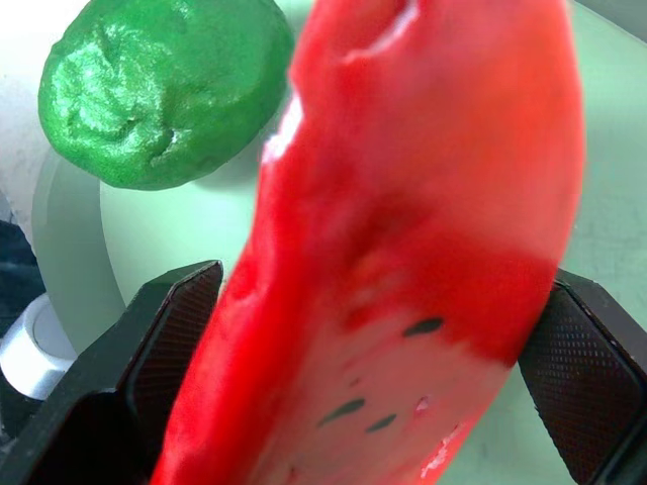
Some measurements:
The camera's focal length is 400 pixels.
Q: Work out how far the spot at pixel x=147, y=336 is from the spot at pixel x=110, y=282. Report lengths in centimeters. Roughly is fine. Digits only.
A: 10
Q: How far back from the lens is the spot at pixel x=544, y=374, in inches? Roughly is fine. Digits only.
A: 3
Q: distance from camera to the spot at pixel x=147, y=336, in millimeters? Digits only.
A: 64
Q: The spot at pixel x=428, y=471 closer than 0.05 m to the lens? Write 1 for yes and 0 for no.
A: 0
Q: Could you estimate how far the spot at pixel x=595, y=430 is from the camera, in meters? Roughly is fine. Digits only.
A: 0.07
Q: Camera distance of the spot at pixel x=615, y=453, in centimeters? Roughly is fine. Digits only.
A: 6
